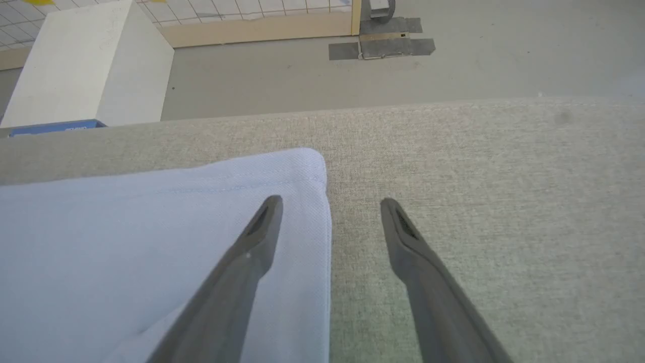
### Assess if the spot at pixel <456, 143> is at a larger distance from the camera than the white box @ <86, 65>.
Nope

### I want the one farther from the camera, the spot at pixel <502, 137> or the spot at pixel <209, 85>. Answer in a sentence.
Seen from the camera, of the spot at pixel <502, 137> and the spot at pixel <209, 85> the further one is the spot at pixel <209, 85>.

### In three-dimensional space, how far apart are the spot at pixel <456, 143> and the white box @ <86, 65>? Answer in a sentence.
The white box @ <86, 65> lies at a distance from the spot at pixel <456, 143> of about 68.5 cm.

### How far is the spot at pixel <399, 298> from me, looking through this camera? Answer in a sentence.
Looking through the camera, the spot at pixel <399, 298> is about 12.7 cm away.

